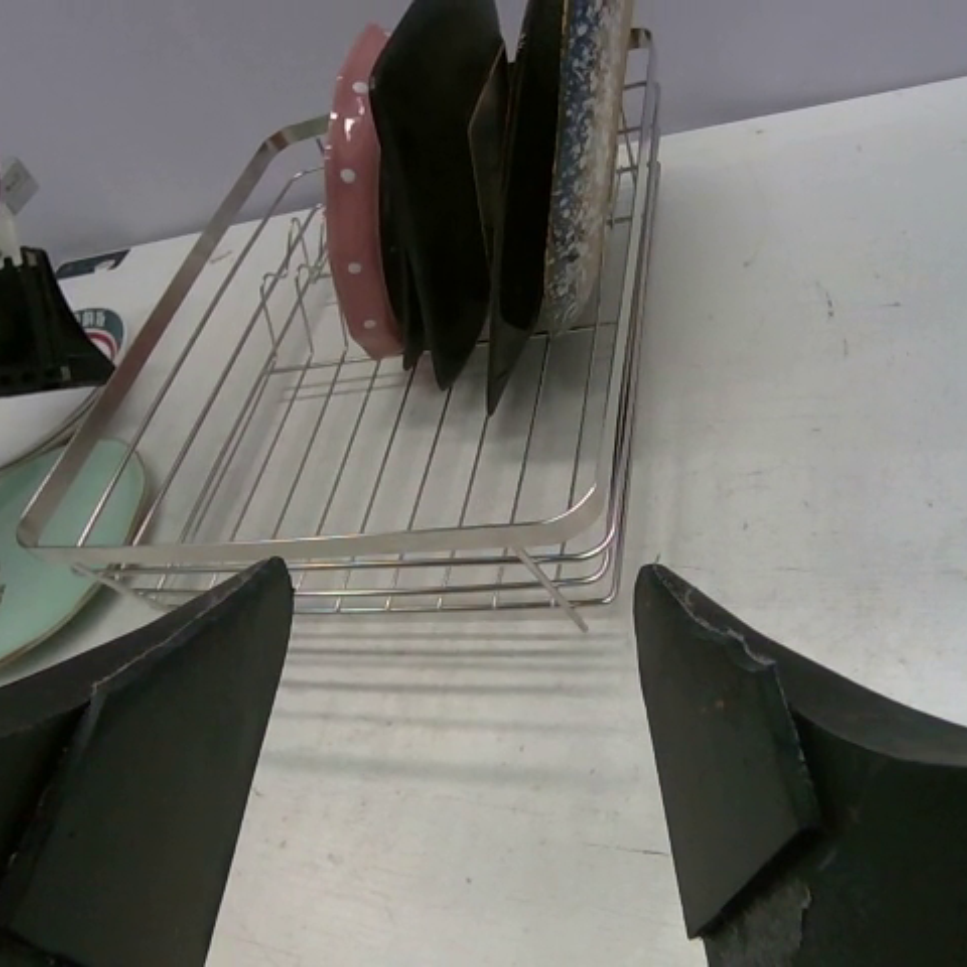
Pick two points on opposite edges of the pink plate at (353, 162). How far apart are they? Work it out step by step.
Actual size ≈ 16.3 cm
Edge pixels: (351, 50), (367, 352)
Size in pixels = √((367 - 351)² + (352 - 50)²) = 302 px
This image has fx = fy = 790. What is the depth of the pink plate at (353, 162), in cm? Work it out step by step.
Distance = focal length · actual size / size in pixels = 790 · 16.3 / 302 = 42.6 cm
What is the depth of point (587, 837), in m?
0.32
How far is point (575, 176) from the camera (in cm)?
32.1
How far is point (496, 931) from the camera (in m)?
0.31
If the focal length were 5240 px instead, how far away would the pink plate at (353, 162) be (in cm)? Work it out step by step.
Distance = focal length · actual size / size in pixels = 5240 · 16.3 / 302 = 282.8 cm
